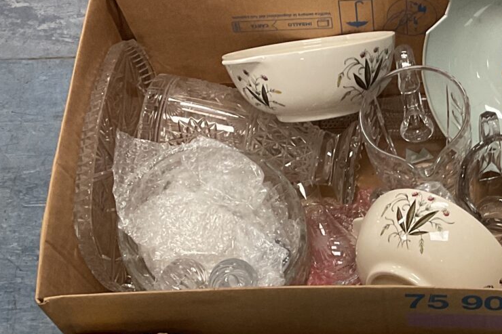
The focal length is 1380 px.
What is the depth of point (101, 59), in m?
1.309
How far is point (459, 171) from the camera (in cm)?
132.4
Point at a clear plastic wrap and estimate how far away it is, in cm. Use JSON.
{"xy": [205, 217], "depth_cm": 126.8}
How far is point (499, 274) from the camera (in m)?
1.195
